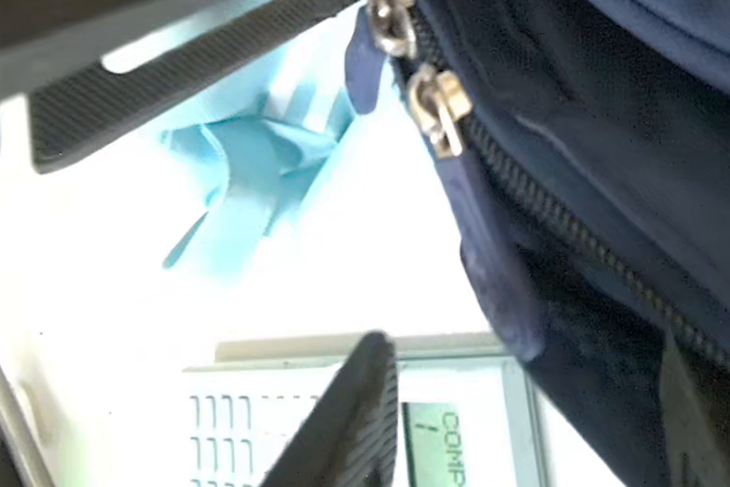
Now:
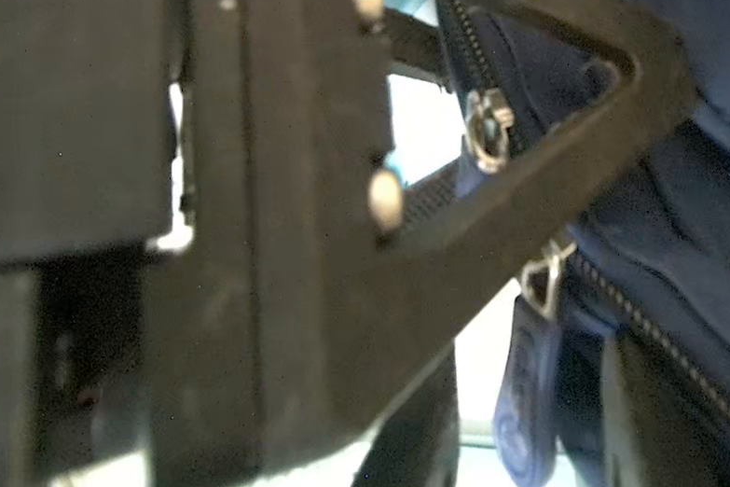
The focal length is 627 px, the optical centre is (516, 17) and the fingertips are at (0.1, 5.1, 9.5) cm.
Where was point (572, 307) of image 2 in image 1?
[498, 194]
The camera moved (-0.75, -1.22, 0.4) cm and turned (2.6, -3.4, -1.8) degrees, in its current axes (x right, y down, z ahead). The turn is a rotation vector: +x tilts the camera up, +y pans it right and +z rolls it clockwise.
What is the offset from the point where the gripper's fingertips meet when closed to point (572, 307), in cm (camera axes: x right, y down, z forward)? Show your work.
In image 1: (498, 194)
Lens distortion: small, but non-square pixels can throw off triangulation
Depth ≈ 11.2 cm
Right of the camera ≈ 1.0 cm
Down from the camera ≈ 4.8 cm
Offset = (right, down, depth) - fingertips = (1.0, 4.8, 11.2) - (0.1, 5.1, 9.5) = (0.9, -0.3, 1.7) cm
If I closed now, would that point be between the fingertips? no
